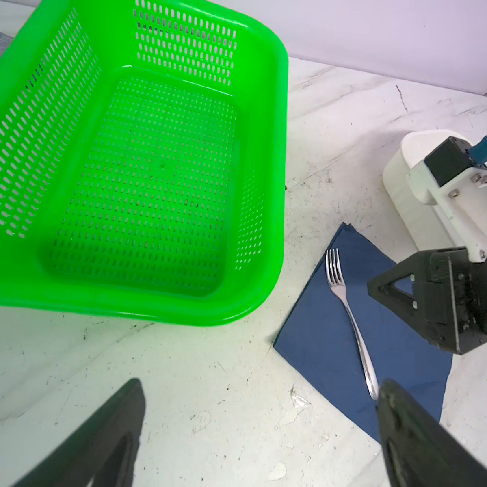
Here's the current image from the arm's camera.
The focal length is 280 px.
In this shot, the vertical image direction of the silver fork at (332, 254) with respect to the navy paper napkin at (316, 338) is up.
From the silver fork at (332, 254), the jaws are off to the left as seen in the photo.
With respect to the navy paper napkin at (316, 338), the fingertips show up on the left side of the frame.
